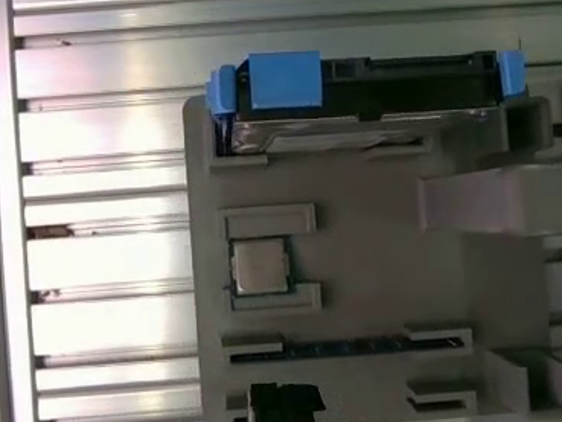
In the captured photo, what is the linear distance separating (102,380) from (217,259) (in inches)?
4.09

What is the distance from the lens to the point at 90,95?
1.217 feet

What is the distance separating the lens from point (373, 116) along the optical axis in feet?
0.75

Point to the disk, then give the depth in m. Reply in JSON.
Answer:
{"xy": [367, 95], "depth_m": 0.226}

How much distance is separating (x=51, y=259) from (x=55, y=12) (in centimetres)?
15.6

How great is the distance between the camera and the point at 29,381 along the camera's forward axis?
368 millimetres

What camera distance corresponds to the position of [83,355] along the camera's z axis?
37.2cm

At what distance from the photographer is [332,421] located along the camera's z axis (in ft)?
1.24

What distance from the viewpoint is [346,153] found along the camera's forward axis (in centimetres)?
37.1

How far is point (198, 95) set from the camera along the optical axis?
377 mm

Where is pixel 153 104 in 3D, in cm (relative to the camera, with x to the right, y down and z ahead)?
(-8.1, -6.7, 37.3)

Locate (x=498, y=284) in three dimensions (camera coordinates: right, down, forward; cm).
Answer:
(13.5, 4.5, 38.7)

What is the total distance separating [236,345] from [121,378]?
81 mm

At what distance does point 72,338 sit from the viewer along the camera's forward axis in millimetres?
371

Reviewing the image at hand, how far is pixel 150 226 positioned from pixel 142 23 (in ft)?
0.42
